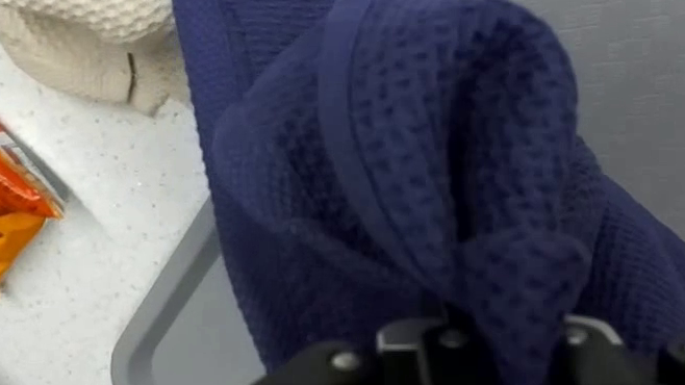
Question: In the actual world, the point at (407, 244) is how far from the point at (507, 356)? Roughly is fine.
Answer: Approx. 26mm.

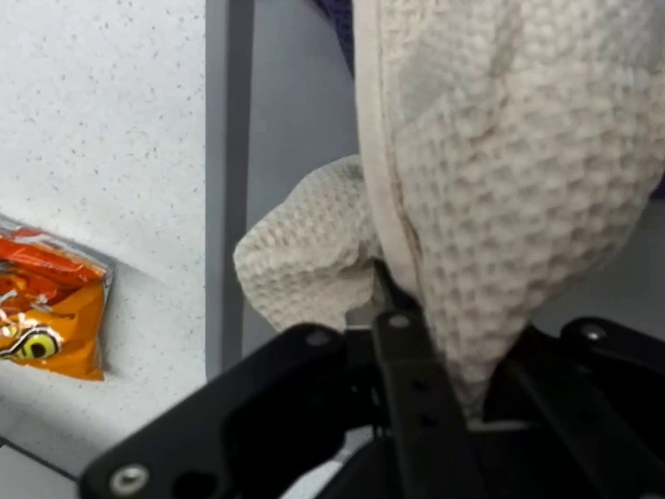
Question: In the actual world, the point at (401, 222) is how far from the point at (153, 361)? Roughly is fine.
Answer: Approx. 320mm.

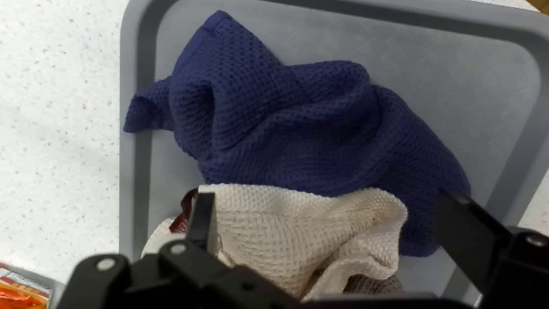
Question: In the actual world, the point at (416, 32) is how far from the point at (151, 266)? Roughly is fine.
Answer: Approx. 235mm.

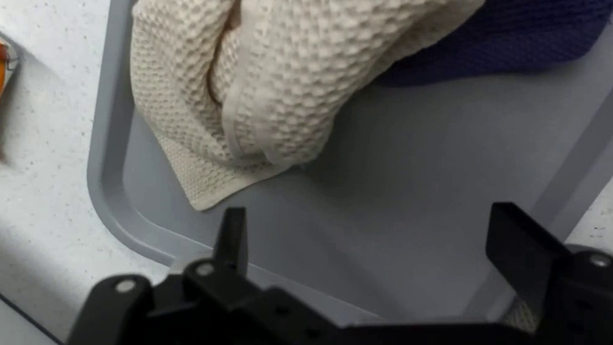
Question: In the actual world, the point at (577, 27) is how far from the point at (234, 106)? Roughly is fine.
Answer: Approx. 173mm.

